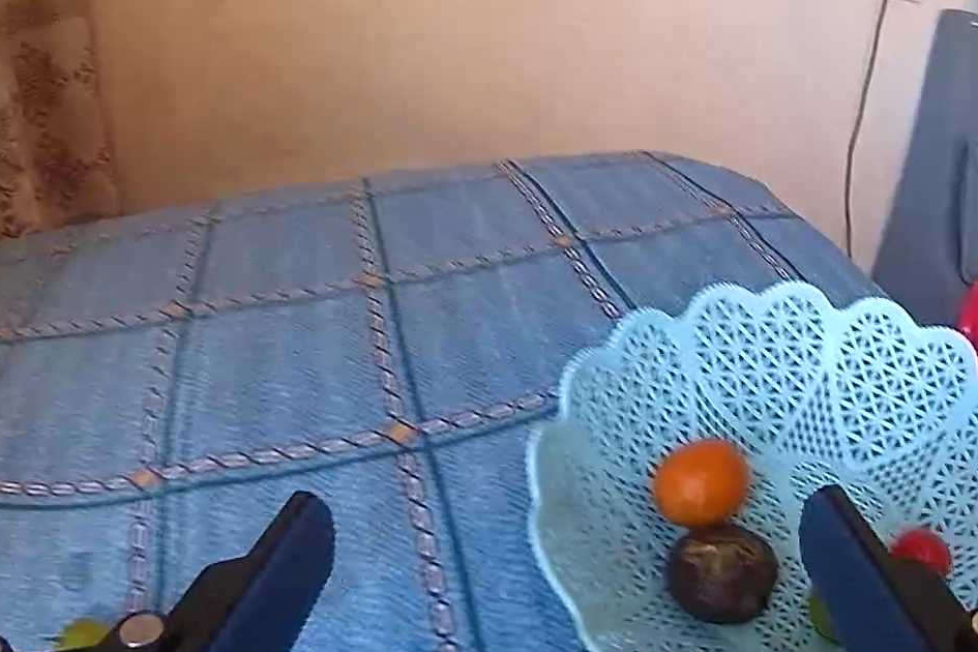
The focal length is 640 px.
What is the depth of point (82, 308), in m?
0.325
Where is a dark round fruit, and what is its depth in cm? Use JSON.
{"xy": [721, 575], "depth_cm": 20.5}
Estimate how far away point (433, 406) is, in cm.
29.9
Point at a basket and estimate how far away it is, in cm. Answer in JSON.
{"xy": [884, 360], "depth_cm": 27.5}
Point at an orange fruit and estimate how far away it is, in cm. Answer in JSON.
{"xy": [702, 483], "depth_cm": 22.7}
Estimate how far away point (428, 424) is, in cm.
29.0
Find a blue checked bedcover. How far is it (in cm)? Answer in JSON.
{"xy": [262, 382], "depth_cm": 29.9}
